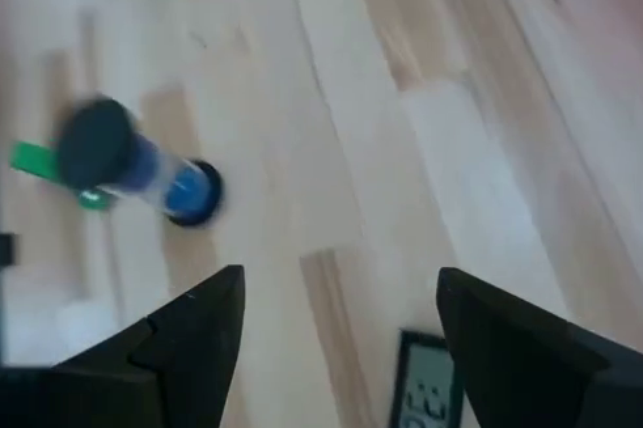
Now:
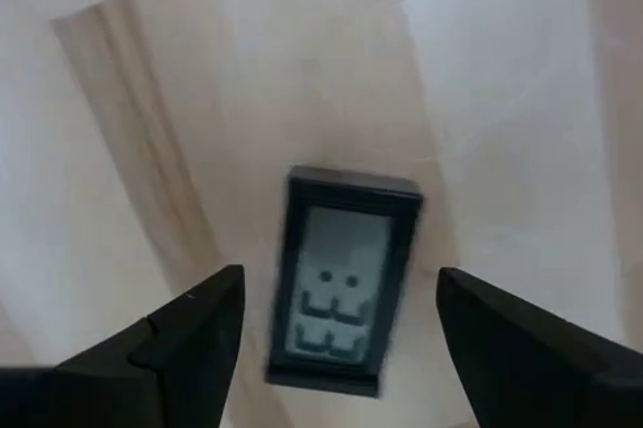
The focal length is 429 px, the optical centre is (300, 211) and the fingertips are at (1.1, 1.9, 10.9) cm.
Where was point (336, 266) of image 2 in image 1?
[426, 380]
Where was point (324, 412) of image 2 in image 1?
out of view
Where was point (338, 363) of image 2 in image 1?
out of view
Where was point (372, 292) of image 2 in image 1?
[446, 398]
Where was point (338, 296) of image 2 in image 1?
[428, 399]
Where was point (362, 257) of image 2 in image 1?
[439, 375]
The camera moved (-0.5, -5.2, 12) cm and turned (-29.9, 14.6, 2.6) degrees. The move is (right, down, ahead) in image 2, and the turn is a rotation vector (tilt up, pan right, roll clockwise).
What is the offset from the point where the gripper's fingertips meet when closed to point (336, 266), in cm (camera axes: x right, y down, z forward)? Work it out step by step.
In image 1: (426, 380)
Lens distortion: small
Corrected for the turn = (426, 380) rotated by (29.9, -14.6, -2.6) degrees = (309, 142)
Parallax in y = 142 - 266 = -124 px
Pixels from centre = 142 - 211 = -69 px
Depth = (focal length * move down - pixels from centre * move ahead) / parallax = (429 * (-5.2) - (-69) * 12) / (-124) = (-2230.8 - (-828)) / (-124) = -1402.8 / (-124) = 11.3 cm
Right of the camera = (x - centre x) * depth / focal length = (336 - 300) * 11.3 / 429 = 0.9 cm
Down from the camera = (y - centre y) * depth / focal length = (266 - 211) * 11.3 / 429 = 1.4 cm
From the fingertips = (right, down, depth) - fingertips = (0.9, 1.4, 11.3) - (1.1, 1.9, 10.9) = (-0.2, -0.5, 0.4) cm
Between the fingers? maybe
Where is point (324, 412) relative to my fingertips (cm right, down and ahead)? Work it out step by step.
In image 1: out of view, so can't triangulate
Depth ~ 14.6 cm
Right of the camera = (x - centre x) * depth / focal length = (324 - 300) * 14.6 / 429 = 0.8 cm
Down from the camera = (y - centre y) * depth / focal length = (412 - 211) * 14.6 / 429 = 6.8 cm
From the fingertips = (right, down, depth) - fingertips = (0.8, 6.8, 14.6) - (1.1, 1.9, 10.9) = (-0.3, 4.9, 3.7) cm
Between the fingers? no
